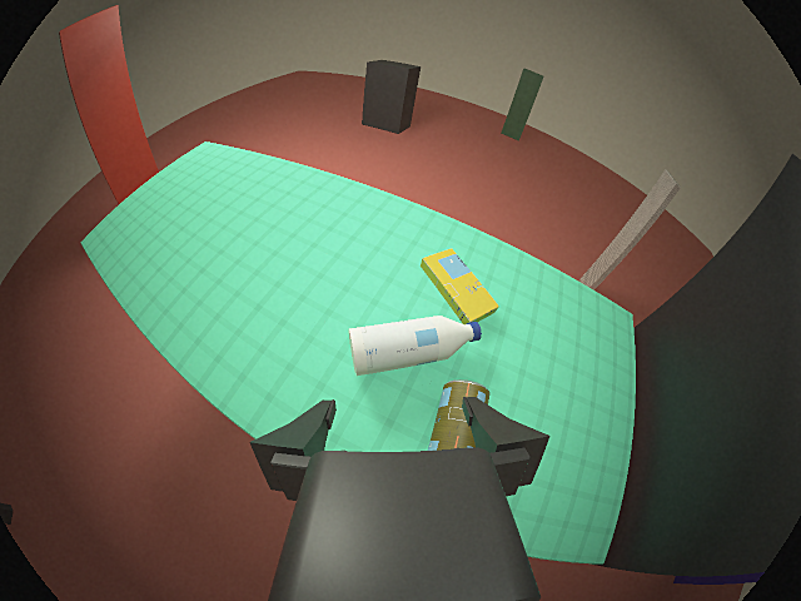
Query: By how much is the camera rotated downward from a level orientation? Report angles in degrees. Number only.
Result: 56
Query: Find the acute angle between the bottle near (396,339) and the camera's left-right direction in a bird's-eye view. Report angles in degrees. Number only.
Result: 14
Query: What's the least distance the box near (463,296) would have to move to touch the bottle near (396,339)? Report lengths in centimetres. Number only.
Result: 0.9
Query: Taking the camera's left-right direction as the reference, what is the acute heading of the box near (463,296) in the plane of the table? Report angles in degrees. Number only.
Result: 60
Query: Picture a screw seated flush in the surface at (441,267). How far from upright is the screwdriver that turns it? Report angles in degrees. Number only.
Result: 0
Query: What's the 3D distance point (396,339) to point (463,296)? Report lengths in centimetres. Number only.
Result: 16.8
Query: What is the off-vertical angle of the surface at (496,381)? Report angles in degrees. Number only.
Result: 90
